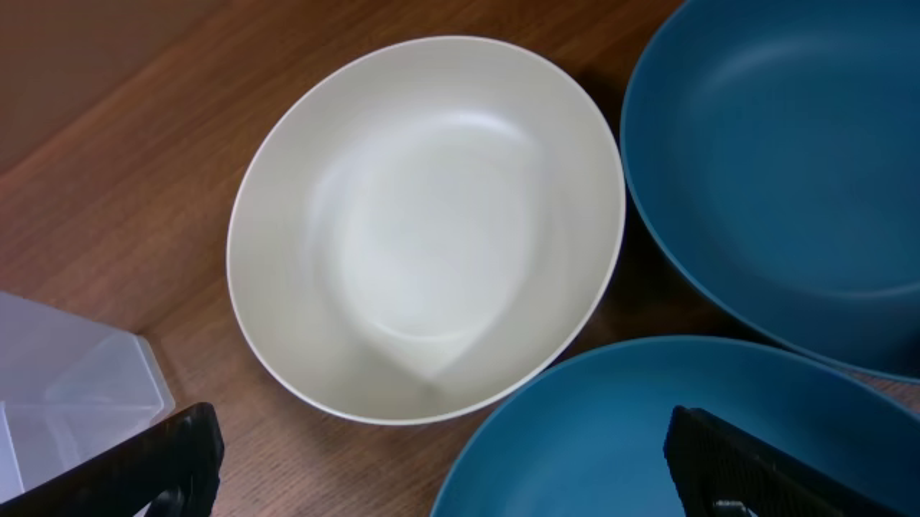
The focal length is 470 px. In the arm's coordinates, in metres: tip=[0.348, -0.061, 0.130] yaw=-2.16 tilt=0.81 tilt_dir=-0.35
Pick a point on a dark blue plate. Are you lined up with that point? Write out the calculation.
Dark blue plate: at (564, 457)
Where the gripper would land if lowered straight down: (519, 427)
Offset right in the picture ≈ 0.016 m
Offset up in the picture ≈ -0.012 m
Picture right, in the arm's axes = (cos(yaw), sin(yaw)) = (cos(-2.16), sin(-2.16)) = (-0.556, -0.831)
Picture up, in the arm's axes = (-sin(yaw), cos(yaw)) = (0.831, -0.556)
Move = offset right × picture right + offset up × picture up = 0.016 × (-0.556, -0.831) + (-0.012) × (0.831, -0.556) = (-0.019, -0.007) m
Target = tip + move = (0.348, -0.061) + (-0.019, -0.007) = (0.329, -0.068) m
Distance to move = √((-0.019)² + (-0.007)²) = 0.02025 m
Lined up (within 0.02 m)? 0.02025 ≥ 0.02, so no
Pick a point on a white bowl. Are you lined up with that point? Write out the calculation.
White bowl: at (429, 210)
Where the gripper would land if lowered straight down: (519, 427)
Offset right in the picture ≈ -0.053 m
Offset up in the picture ≈ 0.121 m
Picture right, in the arm's axes = (cos(yaw), sin(yaw)) = (cos(-2.16), sin(-2.16)) = (-0.556, -0.831)
Picture up, in the arm's axes = (-sin(yaw), cos(yaw)) = (0.831, -0.556)
Move = offset right × picture right + offset up × picture up = -0.053 × (-0.556, -0.831) + 0.121 × (0.831, -0.556) = (0.130, -0.023) m
Target = tip + move = (0.348, -0.061) + (0.130, -0.023) = (0.478, -0.084) m
Distance to move = √(0.130² + (-0.023)²) = 0.132 m
Lined up (within 0.02 m)? 0.132 ≥ 0.02, so no
